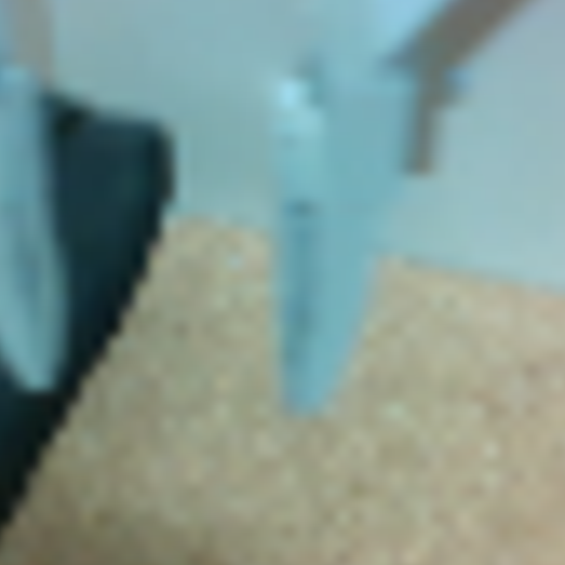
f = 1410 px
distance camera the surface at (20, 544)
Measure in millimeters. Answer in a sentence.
The surface at (20, 544) appears at a camera distance of 389 mm.
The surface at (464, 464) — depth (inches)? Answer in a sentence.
Along the camera's viewing axis, the surface at (464, 464) is 16.4 in out.
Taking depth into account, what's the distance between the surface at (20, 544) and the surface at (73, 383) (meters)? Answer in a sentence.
The Euclidean distance from the surface at (20, 544) to the surface at (73, 383) measures 0.164 m.
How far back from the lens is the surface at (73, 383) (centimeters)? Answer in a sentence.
The distance from the camera to the surface at (73, 383) is 23.9 cm.
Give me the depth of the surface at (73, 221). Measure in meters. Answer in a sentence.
The surface at (73, 221) is at a depth of 0.250 m.
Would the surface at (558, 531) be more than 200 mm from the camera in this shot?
Yes
